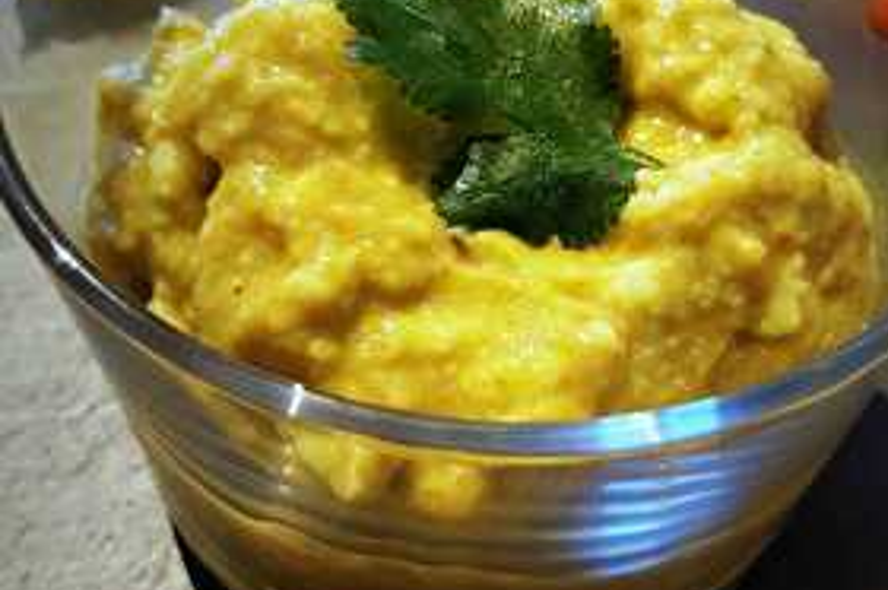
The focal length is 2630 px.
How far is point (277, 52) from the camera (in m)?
0.261
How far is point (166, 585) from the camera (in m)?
0.299
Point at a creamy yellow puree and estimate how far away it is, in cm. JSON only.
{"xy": [442, 306], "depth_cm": 25.1}
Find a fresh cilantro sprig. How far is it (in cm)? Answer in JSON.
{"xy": [502, 93], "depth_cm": 26.8}
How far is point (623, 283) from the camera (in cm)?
25.4
